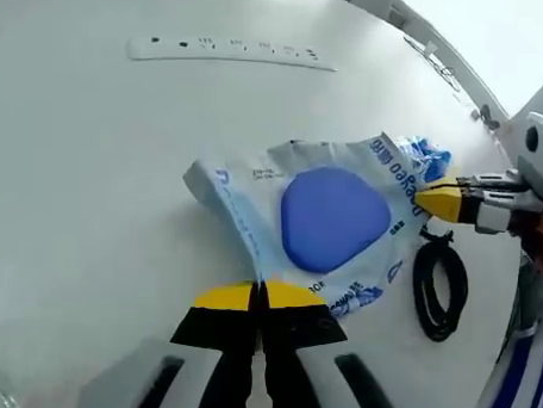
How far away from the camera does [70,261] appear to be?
107 millimetres

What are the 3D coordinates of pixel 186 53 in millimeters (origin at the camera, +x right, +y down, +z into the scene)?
(-90, -158, 219)

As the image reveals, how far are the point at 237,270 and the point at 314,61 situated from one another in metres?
0.312

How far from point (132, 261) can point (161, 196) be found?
0.047 metres

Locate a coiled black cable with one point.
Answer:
(441,286)

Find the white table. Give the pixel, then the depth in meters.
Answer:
[50, 162], 0.120 meters

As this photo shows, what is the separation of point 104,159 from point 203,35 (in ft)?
0.681

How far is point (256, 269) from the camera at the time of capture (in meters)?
0.122

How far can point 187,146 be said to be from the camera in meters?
0.174

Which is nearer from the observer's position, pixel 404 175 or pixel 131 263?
pixel 131 263

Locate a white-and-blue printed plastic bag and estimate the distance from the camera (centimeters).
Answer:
[264,199], 14.8 centimeters

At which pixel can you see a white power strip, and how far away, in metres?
(229, 51), 0.248 metres

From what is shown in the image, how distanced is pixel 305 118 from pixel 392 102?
23.9 centimetres

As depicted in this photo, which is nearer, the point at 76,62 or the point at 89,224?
the point at 89,224

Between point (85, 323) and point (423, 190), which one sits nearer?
point (85, 323)

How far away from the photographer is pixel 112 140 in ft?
0.488

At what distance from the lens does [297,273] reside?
141mm

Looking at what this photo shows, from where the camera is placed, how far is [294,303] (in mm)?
95

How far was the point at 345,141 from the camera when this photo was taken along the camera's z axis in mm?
256

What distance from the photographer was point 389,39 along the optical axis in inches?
28.21

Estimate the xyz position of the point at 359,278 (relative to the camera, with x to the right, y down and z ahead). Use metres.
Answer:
(0.059, 0.052, 0.158)
